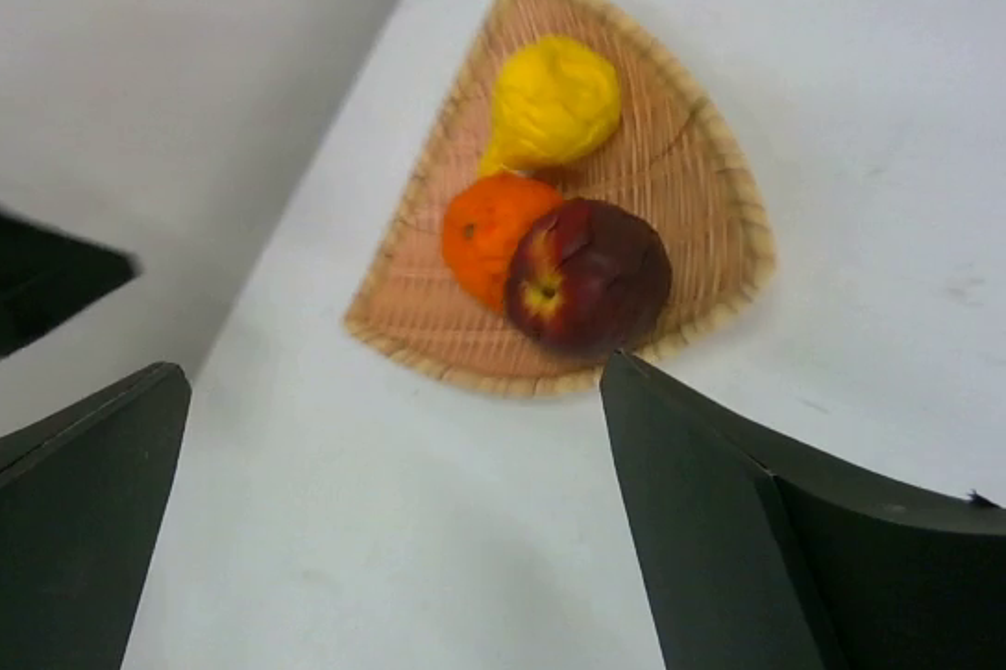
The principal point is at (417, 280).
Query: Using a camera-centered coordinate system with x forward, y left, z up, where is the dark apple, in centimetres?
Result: (27.8, -6.5, -0.1)
